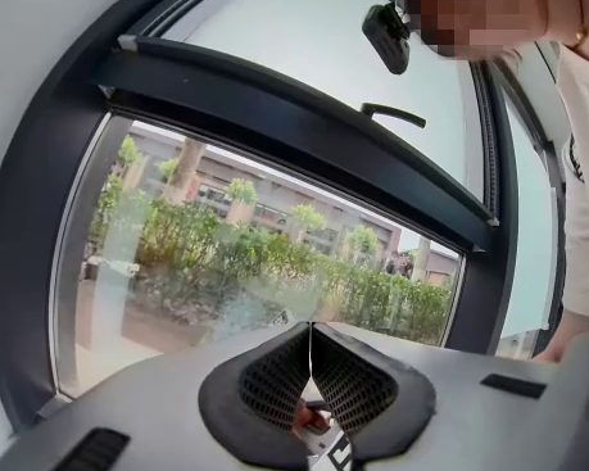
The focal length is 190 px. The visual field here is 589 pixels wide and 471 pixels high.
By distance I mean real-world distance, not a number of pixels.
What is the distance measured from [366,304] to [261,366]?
0.361m

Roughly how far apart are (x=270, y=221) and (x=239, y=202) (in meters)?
0.063

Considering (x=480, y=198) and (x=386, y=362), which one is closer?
(x=386, y=362)

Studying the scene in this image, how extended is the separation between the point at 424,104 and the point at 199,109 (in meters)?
0.531

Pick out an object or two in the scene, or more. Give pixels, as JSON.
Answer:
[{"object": "window handle", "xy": [392, 114]}]

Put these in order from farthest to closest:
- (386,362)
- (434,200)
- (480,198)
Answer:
(480,198), (434,200), (386,362)

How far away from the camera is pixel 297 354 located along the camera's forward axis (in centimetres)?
9.4

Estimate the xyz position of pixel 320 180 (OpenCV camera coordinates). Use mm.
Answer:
(42, -92, 312)

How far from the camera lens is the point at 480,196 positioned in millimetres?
373

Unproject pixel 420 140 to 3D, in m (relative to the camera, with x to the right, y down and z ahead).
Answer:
(0.295, -0.223, 0.372)

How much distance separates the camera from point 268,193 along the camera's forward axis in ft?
1.091

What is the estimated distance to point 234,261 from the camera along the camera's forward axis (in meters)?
0.333

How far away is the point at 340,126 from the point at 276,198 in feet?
0.522

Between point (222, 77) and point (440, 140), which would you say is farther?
point (440, 140)

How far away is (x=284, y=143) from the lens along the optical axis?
235 mm

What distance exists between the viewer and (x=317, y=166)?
0.278 metres

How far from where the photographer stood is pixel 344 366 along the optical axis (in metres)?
0.078

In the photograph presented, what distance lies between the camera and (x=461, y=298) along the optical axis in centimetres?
40.3
